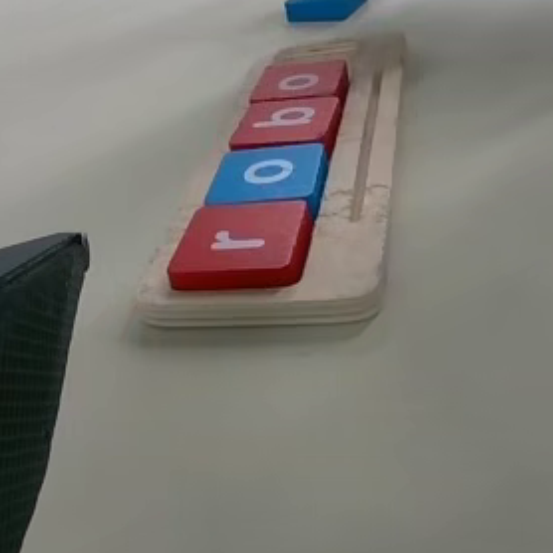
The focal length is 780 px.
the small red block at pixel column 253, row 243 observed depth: 20 cm
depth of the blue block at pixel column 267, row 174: 23 cm
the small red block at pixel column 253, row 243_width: 3 cm
